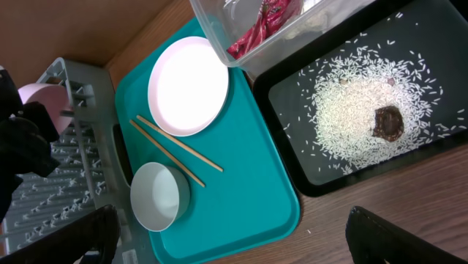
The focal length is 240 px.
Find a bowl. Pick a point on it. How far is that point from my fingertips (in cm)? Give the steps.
Where the fingertips would meet: pixel (231, 218), depth: about 9.5 cm
Bowl: pixel (159, 191), depth: about 46.6 cm
Ahead = object depth - fingertip depth = 46.6 - 9.5 = 37.1 cm
Right of the fingertips: about -14.2 cm
Down from the fingertips: about 8.4 cm
Distance = sqrt(ahead^2 + right^2 + down^2) = sqrt(37.1^2 + (-14.2)^2 + 8.4^2) = 40.6 cm
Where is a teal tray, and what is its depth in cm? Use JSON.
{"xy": [241, 215], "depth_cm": 38.7}
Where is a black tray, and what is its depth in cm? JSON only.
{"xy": [441, 15], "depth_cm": 28.2}
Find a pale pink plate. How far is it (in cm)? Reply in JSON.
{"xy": [189, 79], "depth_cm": 45.5}
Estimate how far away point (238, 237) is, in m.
0.387
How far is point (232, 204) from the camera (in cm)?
39.7
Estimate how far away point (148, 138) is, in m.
0.494
